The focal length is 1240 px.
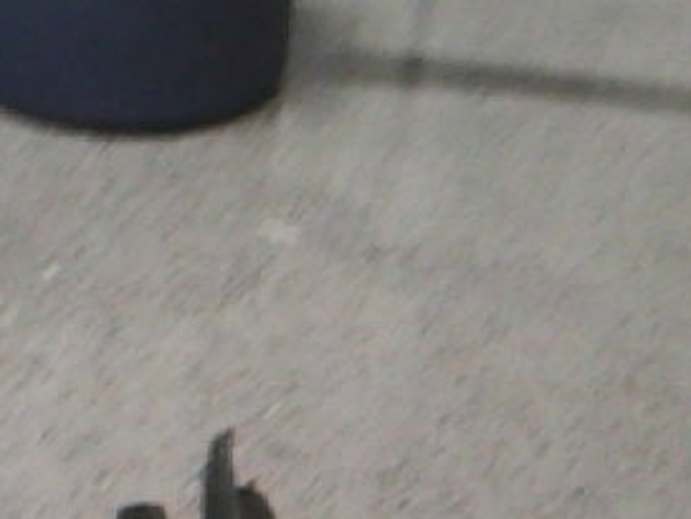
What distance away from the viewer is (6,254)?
421 millimetres

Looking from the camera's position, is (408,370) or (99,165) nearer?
(408,370)

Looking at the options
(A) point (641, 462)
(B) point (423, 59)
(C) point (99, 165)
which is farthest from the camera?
(B) point (423, 59)

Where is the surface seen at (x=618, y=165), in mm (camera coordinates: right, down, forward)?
(112, -39, 540)

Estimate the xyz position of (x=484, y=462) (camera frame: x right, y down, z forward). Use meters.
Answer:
(0.039, 0.058, 0.369)

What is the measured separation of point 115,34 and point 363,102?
13.1cm

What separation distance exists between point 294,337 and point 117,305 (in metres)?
0.060

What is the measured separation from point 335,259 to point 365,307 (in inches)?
1.18

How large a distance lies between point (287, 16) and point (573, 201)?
0.458 feet

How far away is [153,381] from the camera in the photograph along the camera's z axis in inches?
14.85

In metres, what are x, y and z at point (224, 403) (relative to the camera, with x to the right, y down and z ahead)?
(-0.036, 0.043, 0.373)

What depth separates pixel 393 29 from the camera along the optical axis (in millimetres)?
635

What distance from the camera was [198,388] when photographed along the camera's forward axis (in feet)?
1.237

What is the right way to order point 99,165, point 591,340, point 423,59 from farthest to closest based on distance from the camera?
point 423,59 > point 99,165 > point 591,340

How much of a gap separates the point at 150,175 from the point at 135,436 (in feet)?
0.501

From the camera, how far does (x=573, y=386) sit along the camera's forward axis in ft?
1.332

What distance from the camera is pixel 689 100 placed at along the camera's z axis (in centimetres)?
60.5

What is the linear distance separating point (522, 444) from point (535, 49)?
0.998 ft

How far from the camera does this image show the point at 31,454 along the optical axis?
0.342 m

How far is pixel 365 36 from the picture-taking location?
24.58 inches

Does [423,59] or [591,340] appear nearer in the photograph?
[591,340]

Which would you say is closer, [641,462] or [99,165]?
[641,462]

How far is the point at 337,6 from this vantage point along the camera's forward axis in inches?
25.68
